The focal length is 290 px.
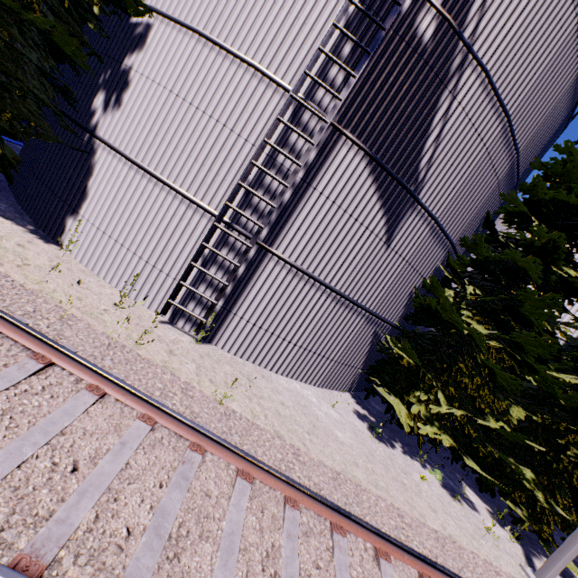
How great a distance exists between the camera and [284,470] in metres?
4.57

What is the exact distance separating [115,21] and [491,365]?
12.5m

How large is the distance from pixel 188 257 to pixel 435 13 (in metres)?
7.54

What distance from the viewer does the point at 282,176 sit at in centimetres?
654

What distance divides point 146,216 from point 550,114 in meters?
11.7

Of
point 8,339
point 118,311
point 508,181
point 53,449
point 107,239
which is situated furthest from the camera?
point 508,181

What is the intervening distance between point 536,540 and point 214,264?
38.6 ft

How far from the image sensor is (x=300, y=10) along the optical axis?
5.98 metres

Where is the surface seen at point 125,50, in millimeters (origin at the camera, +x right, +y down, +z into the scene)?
(-3860, -5624, 6805)

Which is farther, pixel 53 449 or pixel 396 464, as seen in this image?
pixel 396 464

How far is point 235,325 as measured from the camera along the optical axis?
724 cm

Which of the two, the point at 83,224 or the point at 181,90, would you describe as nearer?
the point at 181,90

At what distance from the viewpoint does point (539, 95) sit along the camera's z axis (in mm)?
7789

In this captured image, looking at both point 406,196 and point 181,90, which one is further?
point 406,196

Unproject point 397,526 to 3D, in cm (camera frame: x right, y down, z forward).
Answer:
(190, 413, 504)

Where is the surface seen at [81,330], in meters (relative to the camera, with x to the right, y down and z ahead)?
(-3.45, 0.70, 4.81)

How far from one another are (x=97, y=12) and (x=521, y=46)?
9.84m

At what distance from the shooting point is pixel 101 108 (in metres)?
6.92

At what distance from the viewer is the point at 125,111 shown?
673 cm

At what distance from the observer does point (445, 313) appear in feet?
26.8

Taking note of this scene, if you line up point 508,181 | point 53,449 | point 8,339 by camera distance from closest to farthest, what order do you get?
point 53,449
point 8,339
point 508,181

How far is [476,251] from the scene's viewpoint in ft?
28.7

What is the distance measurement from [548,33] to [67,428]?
1232 cm
